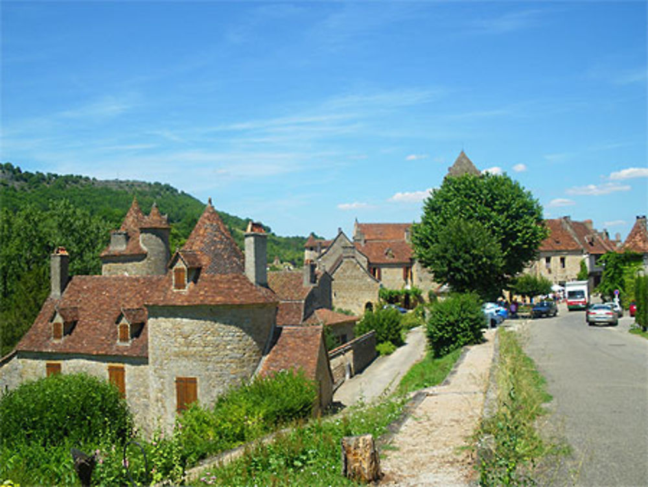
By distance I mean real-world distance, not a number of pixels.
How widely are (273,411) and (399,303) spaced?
45.9m

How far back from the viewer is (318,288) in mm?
43031

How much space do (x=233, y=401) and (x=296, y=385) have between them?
1815 mm

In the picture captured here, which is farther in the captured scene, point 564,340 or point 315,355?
point 564,340

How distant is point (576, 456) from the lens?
33.8 feet

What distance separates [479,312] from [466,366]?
7278mm

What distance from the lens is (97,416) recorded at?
16.8 m

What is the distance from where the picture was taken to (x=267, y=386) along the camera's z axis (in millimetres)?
16891

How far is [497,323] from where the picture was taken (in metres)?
38.1

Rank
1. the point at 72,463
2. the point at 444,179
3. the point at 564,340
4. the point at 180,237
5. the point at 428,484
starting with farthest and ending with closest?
the point at 180,237
the point at 444,179
the point at 564,340
the point at 72,463
the point at 428,484

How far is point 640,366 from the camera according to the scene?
19.6 metres

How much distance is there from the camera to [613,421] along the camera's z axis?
41.7 ft

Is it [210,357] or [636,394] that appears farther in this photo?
[210,357]

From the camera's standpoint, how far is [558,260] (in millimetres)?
66438

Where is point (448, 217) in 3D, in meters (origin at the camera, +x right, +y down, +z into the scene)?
(8.90, -1.85, 42.38)

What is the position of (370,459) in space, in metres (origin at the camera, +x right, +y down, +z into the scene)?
(0.73, 3.42, 9.41)

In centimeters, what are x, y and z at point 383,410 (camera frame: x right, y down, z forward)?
(149, 413, 1473)

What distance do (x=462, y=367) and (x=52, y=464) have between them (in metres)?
14.0

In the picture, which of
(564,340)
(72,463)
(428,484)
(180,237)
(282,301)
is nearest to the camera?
(428,484)

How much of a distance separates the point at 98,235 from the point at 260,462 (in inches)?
1660

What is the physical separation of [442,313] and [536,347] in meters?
5.02

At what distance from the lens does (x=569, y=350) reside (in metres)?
23.9
